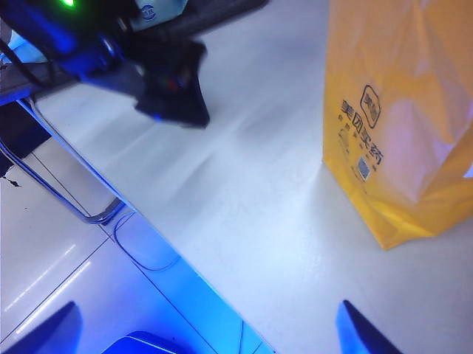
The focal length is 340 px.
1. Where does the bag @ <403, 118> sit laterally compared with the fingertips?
Roughly 3.2 in right.
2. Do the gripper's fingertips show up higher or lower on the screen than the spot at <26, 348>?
In the picture, the gripper's fingertips appear higher than the spot at <26, 348>.
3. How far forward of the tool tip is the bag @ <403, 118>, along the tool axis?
Something like 3.3 in.
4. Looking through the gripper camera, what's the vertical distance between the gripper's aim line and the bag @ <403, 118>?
Estimate: 0.9 in up.
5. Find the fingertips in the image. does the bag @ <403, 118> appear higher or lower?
In the image, the bag @ <403, 118> appears higher than the fingertips.
